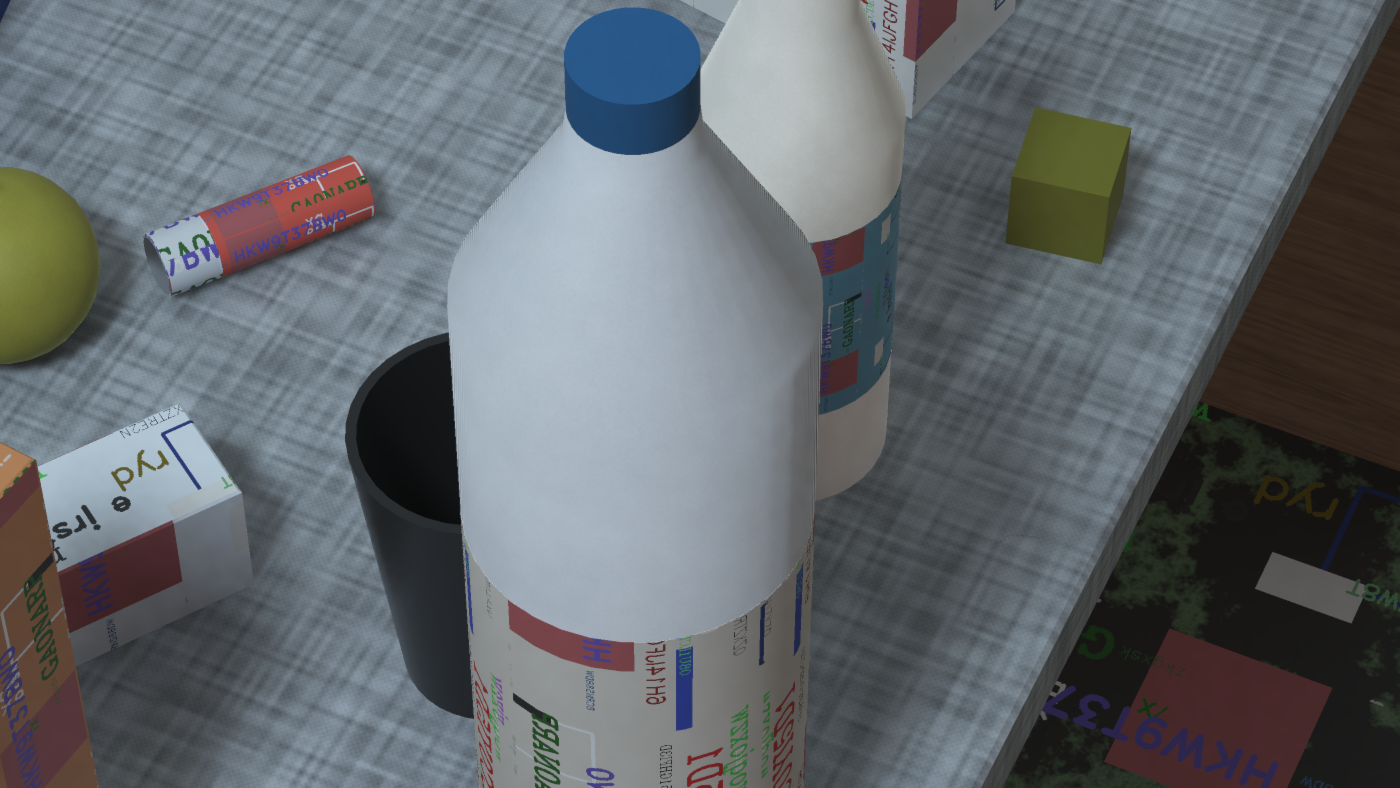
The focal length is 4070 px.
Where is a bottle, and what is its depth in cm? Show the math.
Location: (637, 442)
Edges: (453, 397), (818, 397)
Size in the image = 818 - 453 = 365 px
Physical size ≈ 8.6 cm
Depth = focal length × physical size / size in the image = 4070 × 8.6 / 365 = 95.9 cm
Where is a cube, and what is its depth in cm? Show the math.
Location: (1067, 185)
Edges: (1052, 253), (1082, 117)
Size in the image = √((1082 - 1052)² + (253 - 117)²) = 139 px
Physical size ≈ 4.3 cm
Depth = focal length × physical size / size in the image = 4070 × 4.3 / 139 = 125.9 cm
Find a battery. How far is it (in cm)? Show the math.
Location: (259, 225)
Edges: (151, 268), (367, 183)
Size in the image = √((367 - 151)² + (268 - 183)²) = 232 px
Physical size ≈ 7.2 cm
Depth = focal length × physical size / size in the image = 4070 × 7.2 / 232 = 126.3 cm
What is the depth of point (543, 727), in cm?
102.2
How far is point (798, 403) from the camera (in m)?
0.949
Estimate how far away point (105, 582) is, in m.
1.149
